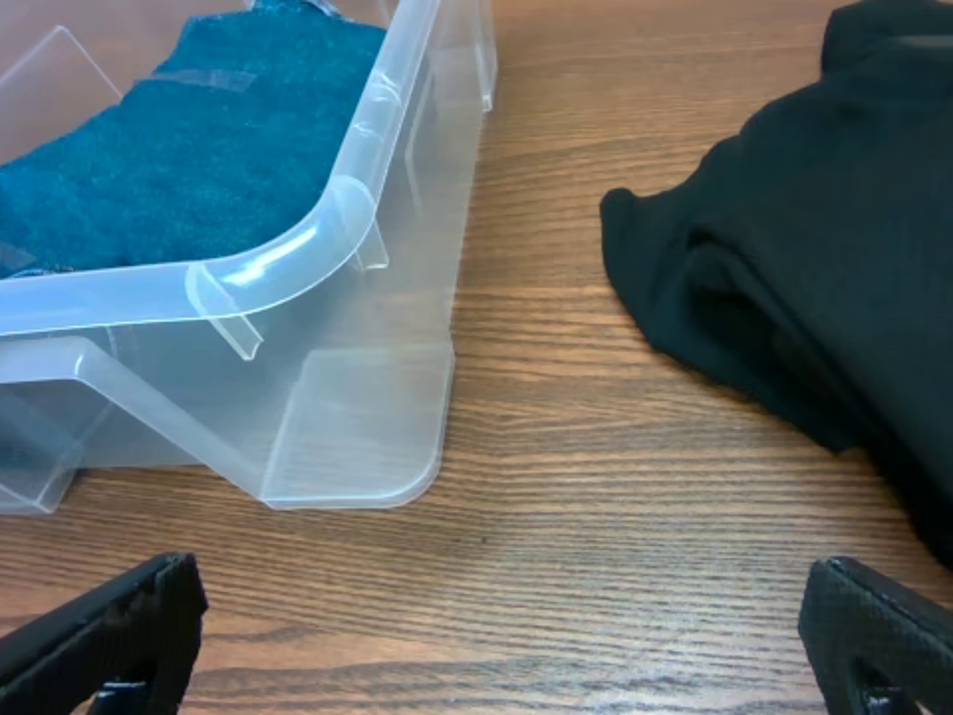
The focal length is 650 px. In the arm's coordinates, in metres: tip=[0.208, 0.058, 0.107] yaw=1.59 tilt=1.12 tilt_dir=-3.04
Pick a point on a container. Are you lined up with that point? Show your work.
Container: at (50, 344)
Spot straight below the gripper: below the picture
Gap right in the picture ≈ -0.115 m
Gap up in the picture ≈ 0.068 m
Picture right, in the arm's axes = (cos(yaw), sin(yaw)) = (cos(1.59), sin(1.59)) = (-0.019, 1.000)
Picture up, in the arm's axes = (-sin(yaw), cos(yaw)) = (-1.000, -0.019)
Move = gap right × picture right + gap up × picture up = -0.115 × (-0.019, 1.000) + 0.068 × (-1.000, -0.019) = (-0.066, -0.116) m
Goal = tip + move = (0.208, 0.058) + (-0.066, -0.116) = (0.142, -0.058) m
Distance to move = √((-0.066)² + (-0.116)²) = 0.133 m
Lined up (within 0.02 m)? 0.133 ≥ 0.02, so no
